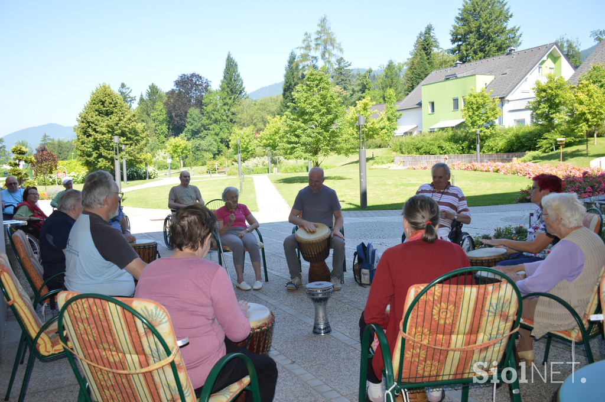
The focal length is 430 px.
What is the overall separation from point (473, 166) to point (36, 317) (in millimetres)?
31047

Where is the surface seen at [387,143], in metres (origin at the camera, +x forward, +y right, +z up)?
(47.25, 9.24, 6.28)

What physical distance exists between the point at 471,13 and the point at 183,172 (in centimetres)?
7014

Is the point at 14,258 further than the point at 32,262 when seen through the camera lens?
Yes

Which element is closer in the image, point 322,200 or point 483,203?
point 322,200

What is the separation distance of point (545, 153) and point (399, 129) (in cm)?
2233

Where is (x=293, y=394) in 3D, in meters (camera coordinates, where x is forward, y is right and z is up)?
(3.11, -0.07, -1.38)

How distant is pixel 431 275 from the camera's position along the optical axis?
2.36 meters

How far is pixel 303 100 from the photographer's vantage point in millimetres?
27719

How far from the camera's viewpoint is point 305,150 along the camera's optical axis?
28.1 m

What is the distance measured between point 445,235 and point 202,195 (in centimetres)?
1814

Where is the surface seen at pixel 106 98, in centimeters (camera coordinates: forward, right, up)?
(3612, -1631, 854)

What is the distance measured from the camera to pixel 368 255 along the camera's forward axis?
19.0ft

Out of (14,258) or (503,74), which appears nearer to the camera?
(14,258)

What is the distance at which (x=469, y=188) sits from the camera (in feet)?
68.4

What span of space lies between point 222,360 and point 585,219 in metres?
3.40

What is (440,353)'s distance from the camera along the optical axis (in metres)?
2.16

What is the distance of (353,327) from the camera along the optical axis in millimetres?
4355

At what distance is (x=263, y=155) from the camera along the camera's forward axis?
5103 centimetres

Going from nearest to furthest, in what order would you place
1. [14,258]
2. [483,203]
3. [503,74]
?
[14,258]
[483,203]
[503,74]

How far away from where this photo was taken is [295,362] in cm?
364

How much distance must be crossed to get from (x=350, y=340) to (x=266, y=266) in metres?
2.71

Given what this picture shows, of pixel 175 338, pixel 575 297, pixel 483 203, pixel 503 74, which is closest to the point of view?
pixel 175 338
